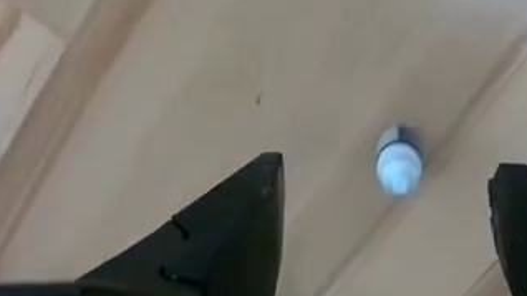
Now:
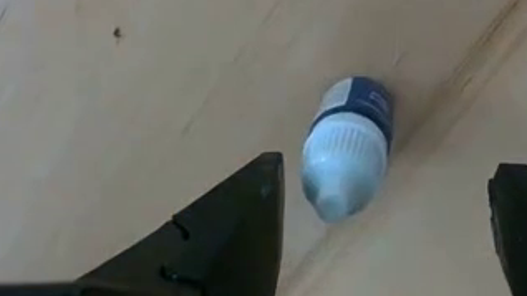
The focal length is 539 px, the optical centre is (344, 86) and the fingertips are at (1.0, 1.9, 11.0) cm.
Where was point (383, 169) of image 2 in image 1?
[420, 172]
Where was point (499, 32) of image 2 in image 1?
[479, 100]
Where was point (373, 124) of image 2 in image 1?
[413, 149]
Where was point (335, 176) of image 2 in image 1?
[402, 171]
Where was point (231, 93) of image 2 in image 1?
[324, 133]
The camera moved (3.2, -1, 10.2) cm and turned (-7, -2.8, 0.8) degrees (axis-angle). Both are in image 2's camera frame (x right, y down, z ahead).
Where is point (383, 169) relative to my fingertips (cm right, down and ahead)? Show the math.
Same point in image 1: (420, 172)
Lens distortion: small
Without the rotation = (420, 172) rotated by (7, 2.8, -0.8) degrees = (447, 105)
Parallax in x = 447 - 383 = 64 px
Pixels from centre = 447 - 344 = 103 px
Depth = (focal length × move right - pixels from centre × move ahead) / parallax = (539 × 3.2 - 103 × 10.2) / 64 = (1724.8 - 1050.6) / 64 = 674.2 / 64 = 10.5 cm
Right of the camera = (x - centre x) × depth / focal length = (383 - 344) × 10.5 / 539 = 0.8 cm
Down from the camera = (y - centre y) × depth / focal length = (169 - 86) × 10.5 / 539 = 1.6 cm
Offset = (right, down, depth) - fingertips = (0.8, 1.6, 10.5) - (1.0, 1.9, 11.0) = (-0.2, -0.3, -0.5) cm
Between the fingers? yes
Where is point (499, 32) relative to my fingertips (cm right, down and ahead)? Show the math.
Same point in image 1: (479, 100)
Lens distortion: small
Without the rotation = (479, 100) rotated by (7, 2.8, -0.8) degrees = (508, 32)
Parallax in x = 508 - 499 = 9 px, too small to triangulate
Estimated depth ≈ 12.7 cm
Right of the camera = (x - centre x) × depth / focal length = (499 - 344) × 12.7 / 539 = 3.7 cm
Down from the camera = (y - centre y) × depth / focal length = (32 - 86) × 12.7 / 539 = -1.3 cm
Offset = (right, down, depth) - fingertips = (3.7, -1.3, 12.7) - (1.0, 1.9, 11.0) = (2.7, -3.2, 1.7) cm
Between the fingers? no
